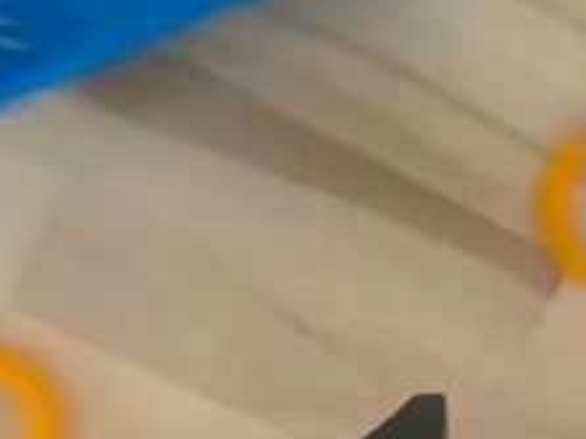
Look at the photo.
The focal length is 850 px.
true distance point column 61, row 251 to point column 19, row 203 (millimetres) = 18
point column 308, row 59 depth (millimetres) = 266
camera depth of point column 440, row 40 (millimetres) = 261
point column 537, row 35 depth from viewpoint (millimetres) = 258
